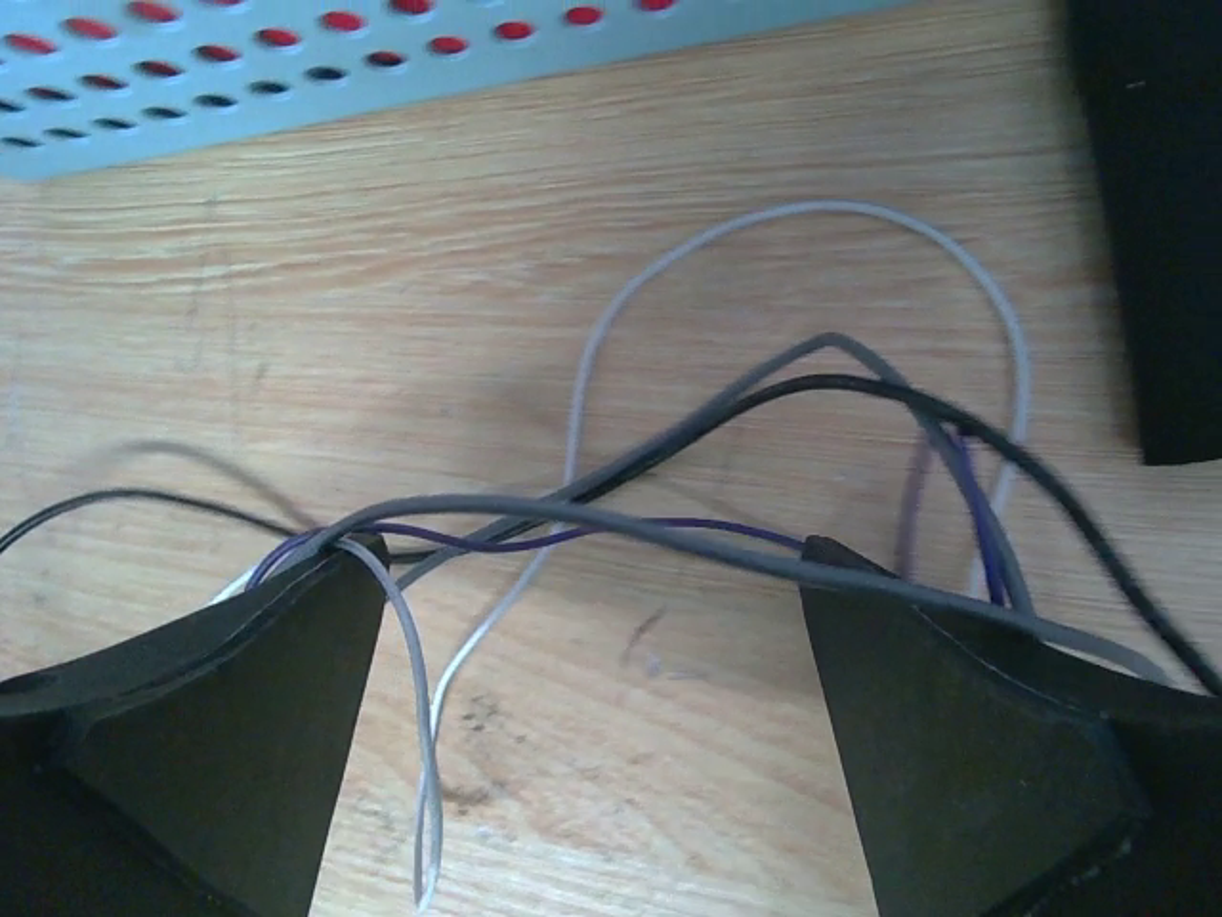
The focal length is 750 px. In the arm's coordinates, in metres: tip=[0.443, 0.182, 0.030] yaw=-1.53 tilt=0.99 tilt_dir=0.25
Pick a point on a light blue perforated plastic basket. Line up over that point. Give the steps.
Light blue perforated plastic basket: at (107, 81)
Going straight down, the gripper lands at: (614, 551)
Offset right in the picture ≈ -0.102 m
Offset up in the picture ≈ 0.102 m
Picture right, in the arm's axes = (cos(yaw), sin(yaw)) = (cos(-1.53), sin(-1.53)) = (0.041, -0.999)
Picture up, in the arm's axes = (-sin(yaw), cos(yaw)) = (0.999, 0.041)
Move = offset right * picture right + offset up * picture up = -0.102 * (0.041, -0.999) + 0.102 * (0.999, 0.041) = (0.098, 0.106) m
New position = tip + move = (0.443, 0.182) + (0.098, 0.106) = (0.541, 0.288) m
Distance to move = sqrt(0.098^2 + 0.106^2) = 0.144 m
Lined up to begin with (within 0.02 m)? 0.144 >= 0.02, so no
